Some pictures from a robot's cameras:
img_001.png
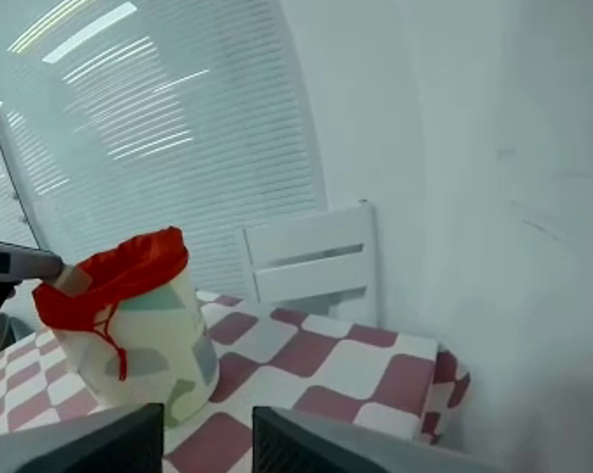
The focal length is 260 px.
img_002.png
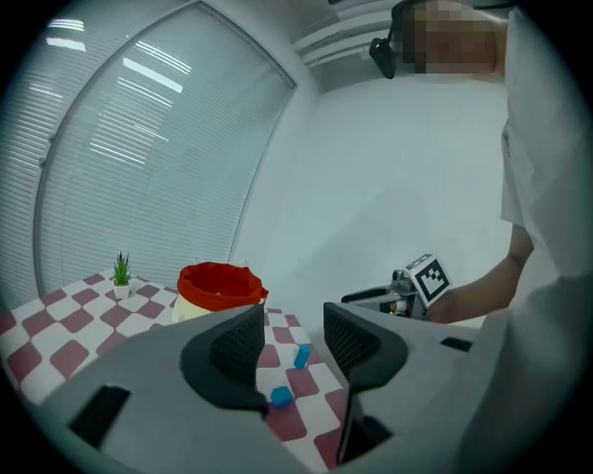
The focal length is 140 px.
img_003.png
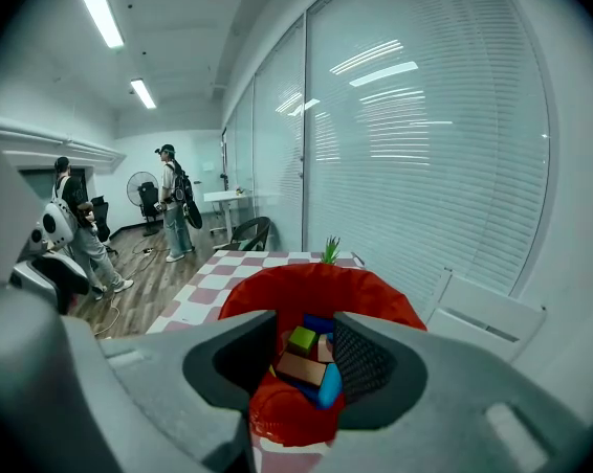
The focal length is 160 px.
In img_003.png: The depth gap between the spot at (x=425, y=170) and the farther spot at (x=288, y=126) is 63 cm.
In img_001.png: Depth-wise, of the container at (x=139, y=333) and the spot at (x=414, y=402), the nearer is the container at (x=139, y=333).
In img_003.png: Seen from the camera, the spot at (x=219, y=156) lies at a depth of 380 cm.
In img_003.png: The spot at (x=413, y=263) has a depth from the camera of 49 cm.
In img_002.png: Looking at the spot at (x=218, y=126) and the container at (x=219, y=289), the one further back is the spot at (x=218, y=126).
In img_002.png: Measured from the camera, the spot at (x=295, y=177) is 102 cm away.
